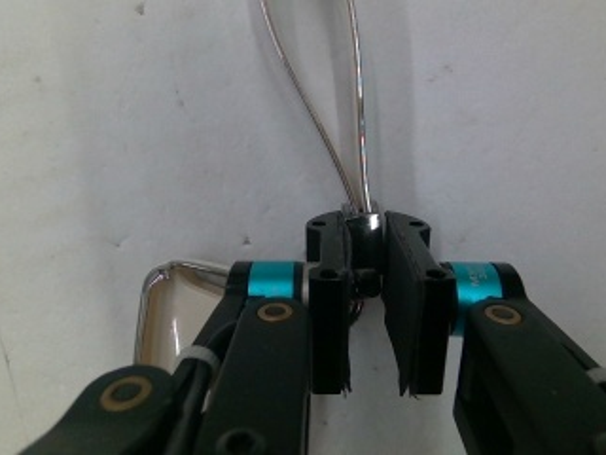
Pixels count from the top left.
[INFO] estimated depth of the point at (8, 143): 121mm
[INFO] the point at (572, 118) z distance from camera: 104mm
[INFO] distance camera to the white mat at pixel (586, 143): 104mm
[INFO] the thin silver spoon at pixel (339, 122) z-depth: 110mm
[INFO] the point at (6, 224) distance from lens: 124mm
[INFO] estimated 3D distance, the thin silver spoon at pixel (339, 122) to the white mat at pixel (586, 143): 65mm
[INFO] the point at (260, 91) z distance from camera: 112mm
